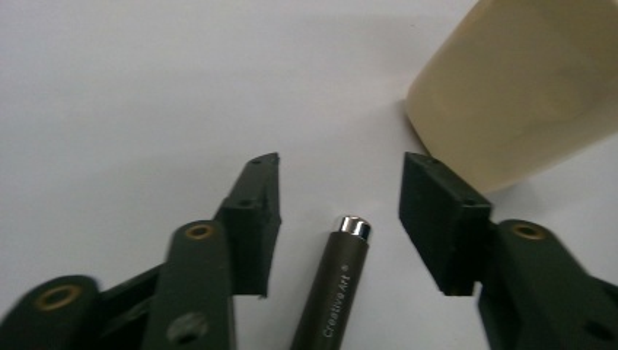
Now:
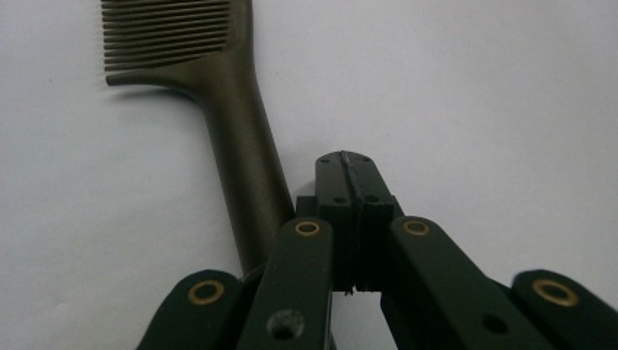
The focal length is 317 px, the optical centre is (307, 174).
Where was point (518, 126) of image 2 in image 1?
out of view
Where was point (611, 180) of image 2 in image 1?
out of view
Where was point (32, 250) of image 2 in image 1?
out of view
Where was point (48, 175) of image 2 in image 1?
out of view
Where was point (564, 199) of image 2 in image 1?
out of view
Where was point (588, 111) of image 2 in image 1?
out of view
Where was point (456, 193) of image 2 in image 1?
out of view
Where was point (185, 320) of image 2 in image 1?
on the gripper
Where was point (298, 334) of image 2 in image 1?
on the gripper
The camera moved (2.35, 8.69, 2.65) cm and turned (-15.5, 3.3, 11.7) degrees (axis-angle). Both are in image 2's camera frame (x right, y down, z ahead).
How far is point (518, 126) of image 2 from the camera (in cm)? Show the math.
In image 1: out of view, so can't triangulate
Depth ≈ 14.7 cm
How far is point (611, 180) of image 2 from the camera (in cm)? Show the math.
In image 1: out of view, so can't triangulate
Depth ≈ 15.3 cm
